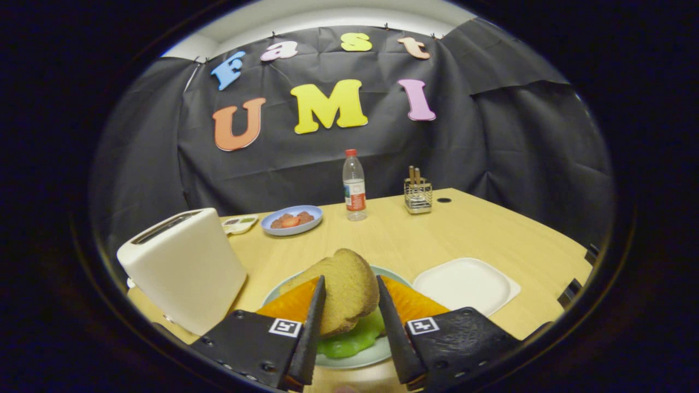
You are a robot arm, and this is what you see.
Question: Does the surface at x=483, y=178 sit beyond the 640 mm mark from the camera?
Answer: Yes.

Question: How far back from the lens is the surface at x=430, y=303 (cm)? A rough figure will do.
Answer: I'd estimate 8 cm.

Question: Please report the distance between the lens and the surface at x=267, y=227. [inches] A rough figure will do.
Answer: It's 20 in away.

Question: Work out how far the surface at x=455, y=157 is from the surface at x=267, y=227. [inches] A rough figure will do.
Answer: It's about 39 in.

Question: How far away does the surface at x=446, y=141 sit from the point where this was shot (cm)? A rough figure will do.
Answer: About 83 cm.

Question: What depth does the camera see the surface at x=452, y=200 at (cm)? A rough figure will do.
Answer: Close to 59 cm.

